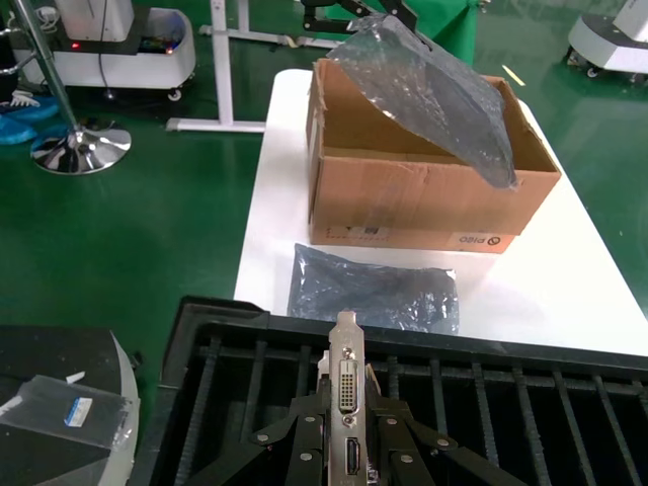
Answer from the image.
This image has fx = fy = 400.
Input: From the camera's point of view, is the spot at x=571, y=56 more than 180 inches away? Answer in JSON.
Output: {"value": false}
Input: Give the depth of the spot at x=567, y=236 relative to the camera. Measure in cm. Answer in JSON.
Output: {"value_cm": 67.3}
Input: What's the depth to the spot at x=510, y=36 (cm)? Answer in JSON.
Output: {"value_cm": 306.4}
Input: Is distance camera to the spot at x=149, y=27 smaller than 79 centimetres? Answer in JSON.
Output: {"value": false}
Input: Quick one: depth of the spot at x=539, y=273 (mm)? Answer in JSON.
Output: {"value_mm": 613}
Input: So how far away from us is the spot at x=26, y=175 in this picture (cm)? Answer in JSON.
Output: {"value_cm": 155.5}
